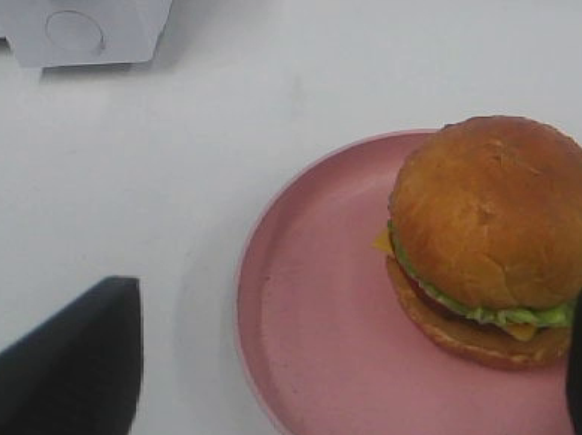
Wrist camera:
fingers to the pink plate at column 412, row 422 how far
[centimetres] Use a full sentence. The gap from the gripper tips to the pink plate at column 412, row 422 is around 23.7 cm.
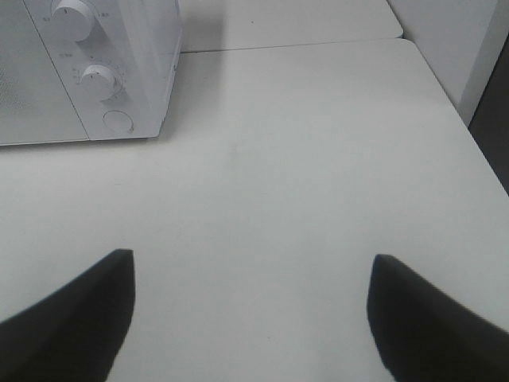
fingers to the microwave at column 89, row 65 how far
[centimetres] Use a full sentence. The gap from the gripper tips to the microwave at column 89, row 65 is around 40.6 cm.
